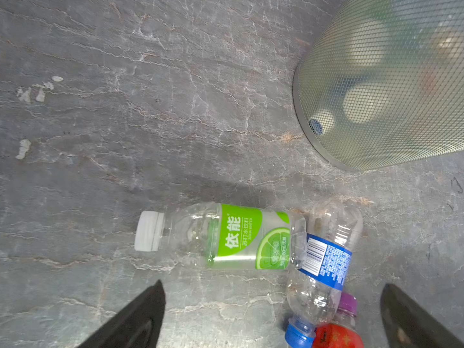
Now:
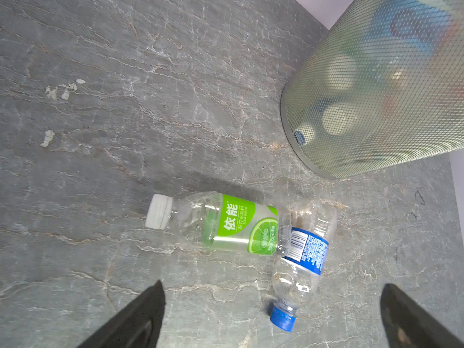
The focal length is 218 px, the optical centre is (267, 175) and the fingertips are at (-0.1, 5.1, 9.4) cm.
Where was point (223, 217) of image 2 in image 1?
[224, 234]
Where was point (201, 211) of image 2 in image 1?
[200, 225]
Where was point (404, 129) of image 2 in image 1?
[450, 113]
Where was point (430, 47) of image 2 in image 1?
out of view
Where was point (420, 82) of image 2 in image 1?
out of view
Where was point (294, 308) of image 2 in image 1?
[310, 326]
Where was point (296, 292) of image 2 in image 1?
[314, 310]
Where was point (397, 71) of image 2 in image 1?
[449, 36]
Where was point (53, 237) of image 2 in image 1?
[36, 261]
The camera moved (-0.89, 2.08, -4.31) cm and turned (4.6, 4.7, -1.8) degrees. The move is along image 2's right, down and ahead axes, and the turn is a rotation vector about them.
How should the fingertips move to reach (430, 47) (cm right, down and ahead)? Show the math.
Same point in image 1: out of view, so can't triangulate
Depth by eye ≈ 19.3 cm
Right of the camera ≈ 14.5 cm
Down from the camera ≈ -10.7 cm
Offset = (right, down, depth) − fingertips = (14.5, -10.7, 19.3) − (-0.1, 5.1, 9.4) = (14.6, -15.8, 9.9) cm
If I closed now, would that point be between the fingertips? no
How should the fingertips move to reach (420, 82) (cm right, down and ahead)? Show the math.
Same point in image 1: out of view, so can't triangulate
Depth by eye ≈ 21.4 cm
Right of the camera ≈ 15.1 cm
Down from the camera ≈ -8.6 cm
Offset = (right, down, depth) − fingertips = (15.1, -8.6, 21.4) − (-0.1, 5.1, 9.4) = (15.2, -13.7, 12.0) cm
If I closed now, would that point be between the fingertips? no
